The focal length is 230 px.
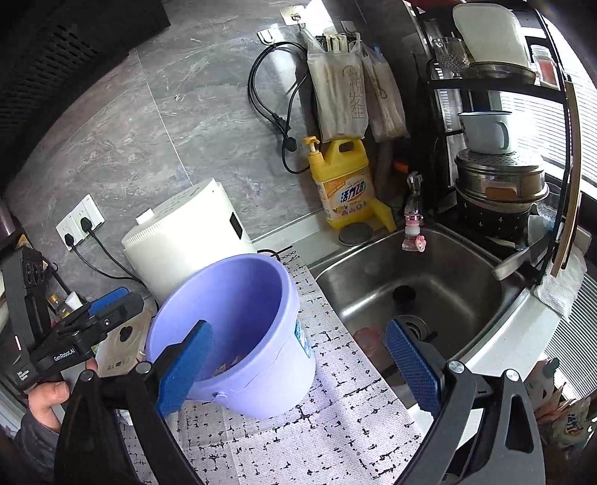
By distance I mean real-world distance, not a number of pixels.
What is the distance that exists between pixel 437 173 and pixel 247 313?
51.4cm

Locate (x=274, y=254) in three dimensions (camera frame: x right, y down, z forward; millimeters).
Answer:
(-64, -2, 598)

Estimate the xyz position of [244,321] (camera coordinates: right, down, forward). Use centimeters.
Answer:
(-8.5, 10.4, 34.6)

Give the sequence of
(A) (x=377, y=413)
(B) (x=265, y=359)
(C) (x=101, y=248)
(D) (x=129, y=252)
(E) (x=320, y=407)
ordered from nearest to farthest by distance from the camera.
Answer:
(B) (x=265, y=359)
(A) (x=377, y=413)
(E) (x=320, y=407)
(D) (x=129, y=252)
(C) (x=101, y=248)

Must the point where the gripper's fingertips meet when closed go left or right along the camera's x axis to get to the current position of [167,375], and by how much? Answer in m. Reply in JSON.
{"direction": "left", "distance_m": 0.052}

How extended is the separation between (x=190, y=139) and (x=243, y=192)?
0.186 meters

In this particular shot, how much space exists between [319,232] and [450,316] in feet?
1.319

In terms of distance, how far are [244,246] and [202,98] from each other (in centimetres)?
35.6

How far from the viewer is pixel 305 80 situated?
43.3cm

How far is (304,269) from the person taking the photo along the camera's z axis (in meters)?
0.507

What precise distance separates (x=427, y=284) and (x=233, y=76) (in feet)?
2.263

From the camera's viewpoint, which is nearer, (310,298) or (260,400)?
(260,400)

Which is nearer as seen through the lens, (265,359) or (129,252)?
(265,359)

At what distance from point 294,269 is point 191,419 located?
0.380 meters

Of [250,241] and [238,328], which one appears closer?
[238,328]

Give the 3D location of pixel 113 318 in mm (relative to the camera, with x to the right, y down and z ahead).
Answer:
(-142, 49, 130)

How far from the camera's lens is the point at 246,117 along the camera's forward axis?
1.468ft

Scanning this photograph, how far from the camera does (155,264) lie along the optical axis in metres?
0.309

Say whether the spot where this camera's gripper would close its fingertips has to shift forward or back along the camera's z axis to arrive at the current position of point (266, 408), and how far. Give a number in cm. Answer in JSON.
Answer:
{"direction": "forward", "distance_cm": 10.3}

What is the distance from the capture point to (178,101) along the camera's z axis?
1.236 ft

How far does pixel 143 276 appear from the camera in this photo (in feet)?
1.073

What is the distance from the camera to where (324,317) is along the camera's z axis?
1.284 ft

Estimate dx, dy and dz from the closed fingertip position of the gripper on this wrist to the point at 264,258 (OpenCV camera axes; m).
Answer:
(-0.042, -0.033, 0.146)

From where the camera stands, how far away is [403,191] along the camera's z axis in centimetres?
57.5

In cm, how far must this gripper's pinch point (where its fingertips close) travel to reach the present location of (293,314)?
7.6

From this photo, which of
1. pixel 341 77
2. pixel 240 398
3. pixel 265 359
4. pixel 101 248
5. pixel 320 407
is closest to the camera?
pixel 265 359

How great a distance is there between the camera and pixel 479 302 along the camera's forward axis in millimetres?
373
